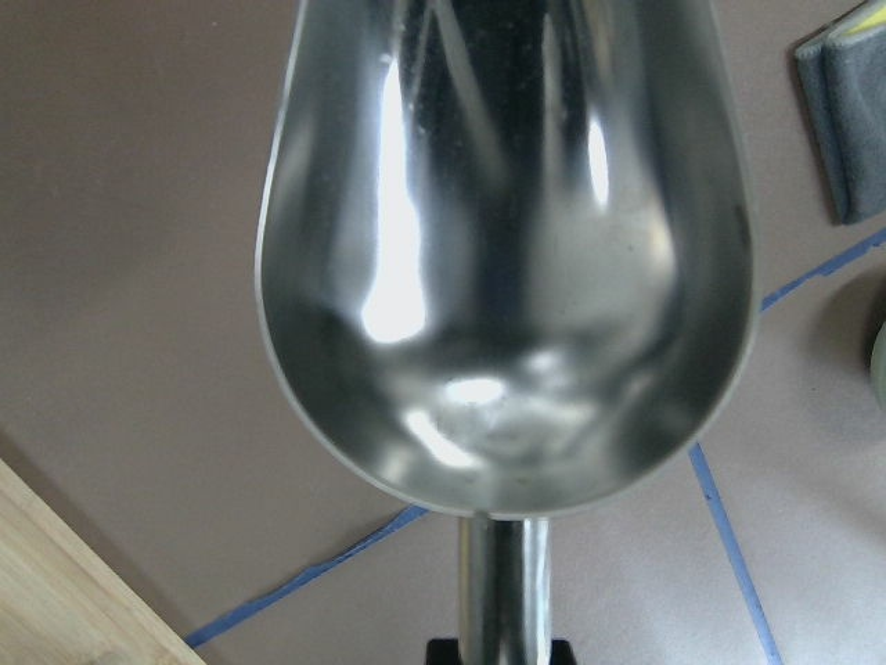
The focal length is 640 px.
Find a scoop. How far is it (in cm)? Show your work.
Position in the image: (505, 256)
Endpoints: (265, 332), (749, 332)
Size in the image = 749 − 265 = 484 px
Physical size ≈ 7.8 cm
Distance from the camera = focal length × physical size ÷ size in the image = 640 × 7.8 ÷ 484 = 10.3 cm
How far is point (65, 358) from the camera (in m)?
0.322
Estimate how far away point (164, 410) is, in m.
0.341
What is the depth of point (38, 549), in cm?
32.5
